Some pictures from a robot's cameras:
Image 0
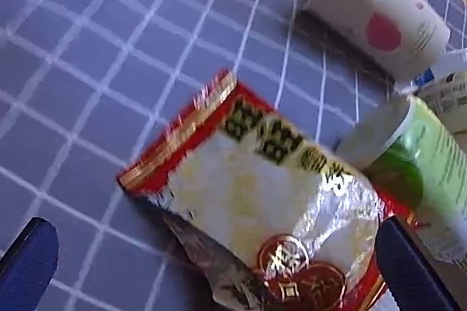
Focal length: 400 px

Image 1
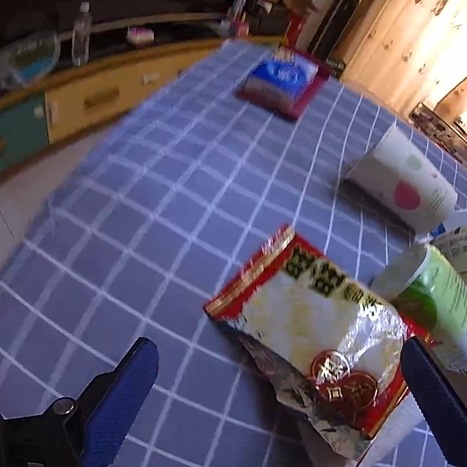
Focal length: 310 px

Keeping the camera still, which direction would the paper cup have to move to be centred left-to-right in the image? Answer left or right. Left.
